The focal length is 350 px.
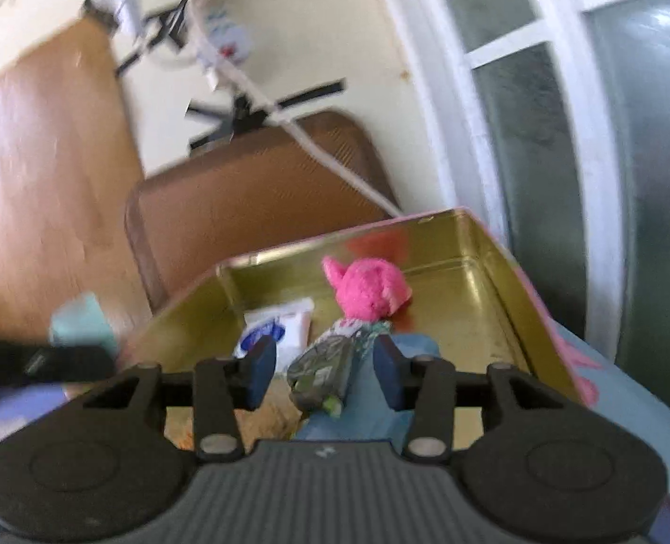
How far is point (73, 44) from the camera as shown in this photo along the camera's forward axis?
13.69 inches

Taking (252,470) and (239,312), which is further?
(239,312)

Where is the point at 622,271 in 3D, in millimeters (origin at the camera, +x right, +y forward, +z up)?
(244, 222, -3)

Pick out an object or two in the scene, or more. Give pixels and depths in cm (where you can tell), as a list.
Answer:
- bright pink plush toy (368, 290): 30.9 cm
- green-and-clear tape dispenser (321, 370)

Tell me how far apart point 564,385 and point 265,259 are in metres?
0.363

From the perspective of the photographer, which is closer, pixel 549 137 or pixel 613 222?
pixel 613 222

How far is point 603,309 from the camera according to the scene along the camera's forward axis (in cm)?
24.9

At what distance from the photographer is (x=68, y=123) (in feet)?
1.273

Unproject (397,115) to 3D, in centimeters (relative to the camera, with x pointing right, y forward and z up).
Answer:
(9.5, 48.2, 23.4)

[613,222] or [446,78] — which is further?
[446,78]

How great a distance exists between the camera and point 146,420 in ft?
0.202

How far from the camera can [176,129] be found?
43.7cm

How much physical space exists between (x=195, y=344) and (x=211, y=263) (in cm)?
13.8

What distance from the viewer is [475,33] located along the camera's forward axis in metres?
0.337

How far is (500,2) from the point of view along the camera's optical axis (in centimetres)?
26.0

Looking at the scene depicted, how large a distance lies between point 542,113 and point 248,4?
0.434 m

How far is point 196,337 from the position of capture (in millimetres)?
364

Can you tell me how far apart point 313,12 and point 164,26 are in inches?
9.05
